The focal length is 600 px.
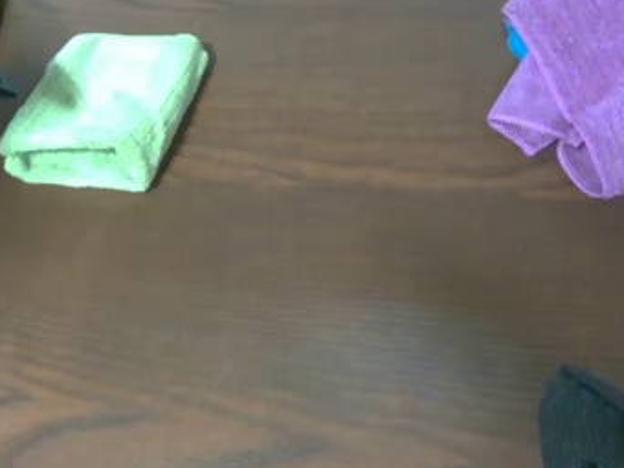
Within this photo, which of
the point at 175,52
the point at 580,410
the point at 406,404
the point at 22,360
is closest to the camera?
the point at 580,410

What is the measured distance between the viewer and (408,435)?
1.130 feet

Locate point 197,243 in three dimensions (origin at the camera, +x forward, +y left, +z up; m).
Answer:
(0.424, 0.083, -0.007)

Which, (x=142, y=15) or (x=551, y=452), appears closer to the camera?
(x=551, y=452)

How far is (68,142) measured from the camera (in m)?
0.445

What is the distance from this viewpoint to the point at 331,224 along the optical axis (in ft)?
1.385

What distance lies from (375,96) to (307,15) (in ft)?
0.411

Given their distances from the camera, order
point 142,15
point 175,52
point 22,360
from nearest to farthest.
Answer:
point 22,360, point 175,52, point 142,15

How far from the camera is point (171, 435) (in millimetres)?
354

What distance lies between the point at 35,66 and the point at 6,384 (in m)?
0.324

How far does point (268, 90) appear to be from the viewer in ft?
1.633

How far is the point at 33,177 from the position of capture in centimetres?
46.4

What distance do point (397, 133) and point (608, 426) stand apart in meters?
0.389

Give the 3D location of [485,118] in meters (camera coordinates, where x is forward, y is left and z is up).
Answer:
(0.459, -0.128, 0.087)

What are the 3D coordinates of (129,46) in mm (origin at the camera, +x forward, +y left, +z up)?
(518, 166, 170)

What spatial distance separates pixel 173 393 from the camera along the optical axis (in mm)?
367

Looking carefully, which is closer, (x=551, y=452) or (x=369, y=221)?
(x=551, y=452)

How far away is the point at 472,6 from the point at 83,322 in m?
0.417

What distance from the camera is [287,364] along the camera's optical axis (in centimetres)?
37.1

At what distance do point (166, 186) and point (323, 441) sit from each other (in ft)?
0.732

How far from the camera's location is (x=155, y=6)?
581 mm

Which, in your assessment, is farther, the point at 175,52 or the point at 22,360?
the point at 175,52

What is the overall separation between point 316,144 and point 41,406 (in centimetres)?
26.9
